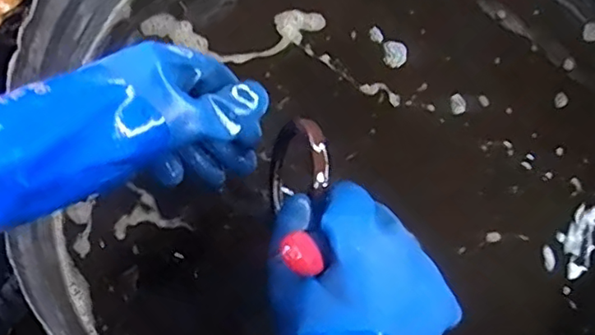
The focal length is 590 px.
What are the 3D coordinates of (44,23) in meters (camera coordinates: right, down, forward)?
(-0.195, -0.112, 0.453)

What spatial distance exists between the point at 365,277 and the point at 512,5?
379 millimetres

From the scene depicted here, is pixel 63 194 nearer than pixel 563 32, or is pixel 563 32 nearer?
pixel 63 194

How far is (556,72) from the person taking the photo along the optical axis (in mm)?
543

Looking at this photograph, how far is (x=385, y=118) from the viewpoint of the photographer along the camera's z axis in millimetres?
524

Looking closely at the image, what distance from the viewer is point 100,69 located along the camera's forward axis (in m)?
0.361

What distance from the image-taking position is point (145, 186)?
1.648ft

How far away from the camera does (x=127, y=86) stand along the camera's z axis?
351 millimetres

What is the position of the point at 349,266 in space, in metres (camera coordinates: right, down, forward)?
(0.027, 0.052, 0.307)

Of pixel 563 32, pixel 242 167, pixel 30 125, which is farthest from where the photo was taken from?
pixel 563 32

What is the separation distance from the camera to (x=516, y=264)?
479mm

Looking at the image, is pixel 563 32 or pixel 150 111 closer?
pixel 150 111

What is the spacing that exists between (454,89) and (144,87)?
0.301 metres

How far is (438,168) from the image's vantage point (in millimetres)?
509

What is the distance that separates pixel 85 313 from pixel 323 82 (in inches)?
11.00

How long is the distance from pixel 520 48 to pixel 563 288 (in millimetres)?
225

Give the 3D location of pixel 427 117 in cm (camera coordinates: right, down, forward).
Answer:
(11.7, -4.5, 52.7)

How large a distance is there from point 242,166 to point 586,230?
0.952 ft

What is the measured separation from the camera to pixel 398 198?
1.643 feet

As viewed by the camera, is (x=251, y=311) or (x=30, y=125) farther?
(x=251, y=311)

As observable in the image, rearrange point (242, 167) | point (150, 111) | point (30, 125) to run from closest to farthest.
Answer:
point (30, 125) → point (150, 111) → point (242, 167)

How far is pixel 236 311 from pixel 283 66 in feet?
0.731

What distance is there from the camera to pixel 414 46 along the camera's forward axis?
1.808 feet
